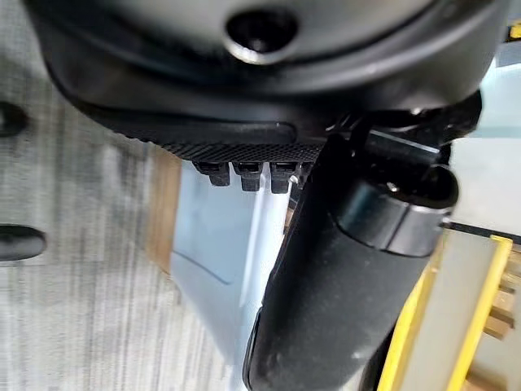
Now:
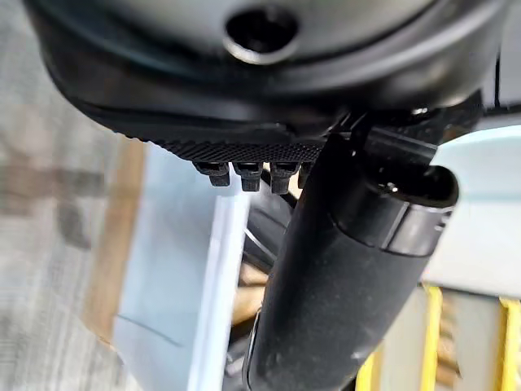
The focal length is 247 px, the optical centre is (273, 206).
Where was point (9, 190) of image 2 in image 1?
[66, 132]
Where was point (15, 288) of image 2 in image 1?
[86, 222]
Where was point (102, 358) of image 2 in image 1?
[165, 284]
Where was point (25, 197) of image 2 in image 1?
[82, 139]
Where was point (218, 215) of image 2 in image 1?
hidden
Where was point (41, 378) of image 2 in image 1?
[117, 297]
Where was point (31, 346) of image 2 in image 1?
[105, 271]
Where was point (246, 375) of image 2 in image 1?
on the gripper
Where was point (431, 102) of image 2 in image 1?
on the gripper
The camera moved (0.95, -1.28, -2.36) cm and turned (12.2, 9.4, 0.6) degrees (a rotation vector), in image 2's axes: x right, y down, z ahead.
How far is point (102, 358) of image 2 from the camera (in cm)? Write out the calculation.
Match in image 1: (165, 284)
Lens distortion: small
Without the rotation = (165, 284) rotated by (-12.2, -9.4, -0.6) degrees = (99, 360)
Shift in x = 99 - 102 = -3 px, too small to triangulate
Depth ≈ 61.5 cm
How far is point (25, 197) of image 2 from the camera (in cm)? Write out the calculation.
Match in image 1: (82, 139)
Lens distortion: small
Without the rotation = (82, 139) rotated by (-12.2, -9.4, -0.6) degrees = (16, 190)
Shift in x = 16 - 25 = -9 px, too small to triangulate
Depth ≈ 47.3 cm
